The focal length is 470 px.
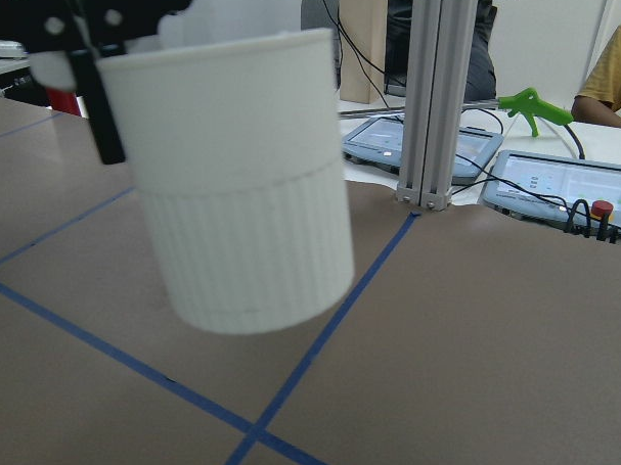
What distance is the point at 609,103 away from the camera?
1.34 meters

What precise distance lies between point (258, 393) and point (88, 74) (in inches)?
11.14

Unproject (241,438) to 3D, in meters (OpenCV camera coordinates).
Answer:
(-0.052, 0.158, 0.363)

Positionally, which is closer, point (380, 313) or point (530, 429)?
point (530, 429)

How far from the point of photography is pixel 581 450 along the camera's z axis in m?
0.35

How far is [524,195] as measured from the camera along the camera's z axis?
0.79m

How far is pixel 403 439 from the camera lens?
1.174 ft

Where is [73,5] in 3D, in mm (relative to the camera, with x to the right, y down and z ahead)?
(-103, -99, 204)

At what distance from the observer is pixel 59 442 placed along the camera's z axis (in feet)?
1.20

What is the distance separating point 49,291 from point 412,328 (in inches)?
15.28

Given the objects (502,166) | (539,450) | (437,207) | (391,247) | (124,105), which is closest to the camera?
(124,105)

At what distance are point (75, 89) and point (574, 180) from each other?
0.84 metres

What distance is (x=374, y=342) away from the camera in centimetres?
44.0

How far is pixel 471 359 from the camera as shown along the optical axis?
420mm

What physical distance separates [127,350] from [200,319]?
0.25 meters

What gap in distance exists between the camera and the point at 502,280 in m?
0.51

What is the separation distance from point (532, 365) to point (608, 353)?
7.2cm

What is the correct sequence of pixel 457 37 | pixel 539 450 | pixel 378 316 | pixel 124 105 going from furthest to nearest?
pixel 457 37 > pixel 378 316 > pixel 539 450 > pixel 124 105

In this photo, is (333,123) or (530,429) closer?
(333,123)

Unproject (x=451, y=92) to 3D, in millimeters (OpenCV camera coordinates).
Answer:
(160, -159, 535)

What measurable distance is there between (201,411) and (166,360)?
0.07 m

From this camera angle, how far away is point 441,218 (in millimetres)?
610

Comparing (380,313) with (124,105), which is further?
(380,313)
